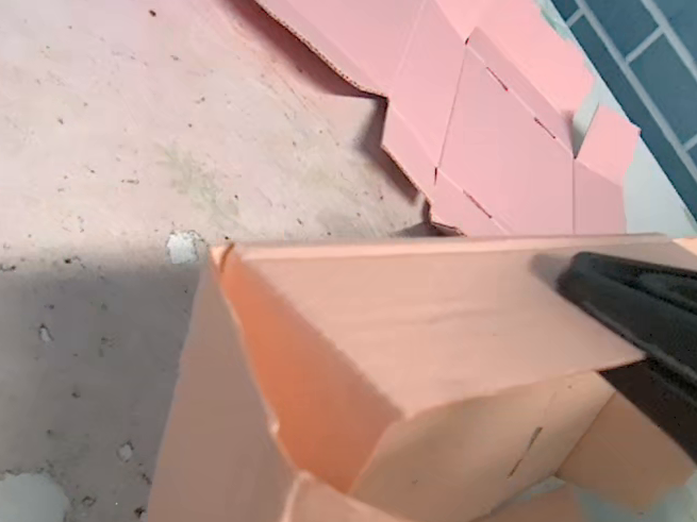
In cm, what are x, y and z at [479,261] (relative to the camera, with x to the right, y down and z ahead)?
(2.3, 0.2, 13.9)

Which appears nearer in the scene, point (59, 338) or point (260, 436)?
point (260, 436)

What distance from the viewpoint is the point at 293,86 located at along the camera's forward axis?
1.093 feet

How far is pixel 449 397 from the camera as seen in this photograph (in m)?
0.094

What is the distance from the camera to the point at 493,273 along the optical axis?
5.35 inches

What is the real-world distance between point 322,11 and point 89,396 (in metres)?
0.252

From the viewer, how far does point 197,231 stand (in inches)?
9.56

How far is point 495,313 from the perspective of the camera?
0.122 metres

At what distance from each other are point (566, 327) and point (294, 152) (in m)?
0.196

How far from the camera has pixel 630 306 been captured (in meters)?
0.133

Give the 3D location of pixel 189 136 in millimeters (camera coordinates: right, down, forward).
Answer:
(-59, -39, 267)

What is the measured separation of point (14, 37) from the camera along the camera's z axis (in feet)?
0.777

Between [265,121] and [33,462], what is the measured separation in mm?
178

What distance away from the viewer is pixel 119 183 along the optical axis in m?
0.231

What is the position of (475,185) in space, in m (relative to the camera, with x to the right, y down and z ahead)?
(0.063, -0.032, 0.399)

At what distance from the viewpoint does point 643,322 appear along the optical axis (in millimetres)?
132

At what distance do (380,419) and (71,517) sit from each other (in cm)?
10.6

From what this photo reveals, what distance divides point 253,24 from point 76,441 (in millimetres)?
220

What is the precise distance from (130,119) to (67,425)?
115mm
